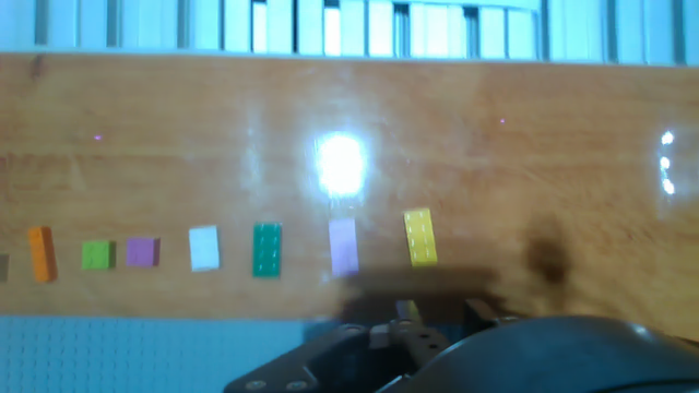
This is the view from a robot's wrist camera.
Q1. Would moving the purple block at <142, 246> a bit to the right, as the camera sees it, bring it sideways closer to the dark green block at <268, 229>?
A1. Yes.

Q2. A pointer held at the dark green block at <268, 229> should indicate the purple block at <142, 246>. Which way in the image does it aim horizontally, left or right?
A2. Left.

